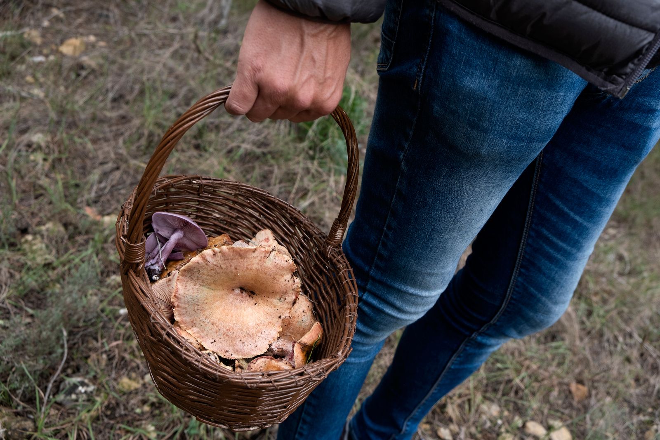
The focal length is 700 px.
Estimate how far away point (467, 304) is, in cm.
86.3
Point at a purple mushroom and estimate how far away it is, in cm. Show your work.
Position in the image: (171, 240)
Edges: (144, 265), (192, 220)
Size in pixels = sqrt((192 - 144)**2 + (265 - 220)**2) = 66 px
True size ~ 7.6 cm
Depth = focal length * true size / size in pixels = 700 * 7.6 / 66 = 80.6 cm
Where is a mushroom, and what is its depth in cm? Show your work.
Position in the image: (235, 298)
Edges: (174, 315), (298, 280)
Size in pixels = sqrt((298 - 174)**2 + (315 - 280)**2) = 129 px
True size ~ 13.8 cm
Depth = focal length * true size / size in pixels = 700 * 13.8 / 129 = 74.9 cm
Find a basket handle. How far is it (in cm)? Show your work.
Position in the image: (198, 116)
Edges: (147, 164), (358, 166)
Size in pixels = sqrt((358 - 147)**2 + (166 - 164)**2) = 211 px
True size ~ 19.5 cm
Depth = focal length * true size / size in pixels = 700 * 19.5 / 211 = 64.7 cm
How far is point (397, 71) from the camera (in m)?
0.627
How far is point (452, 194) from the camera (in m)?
0.644
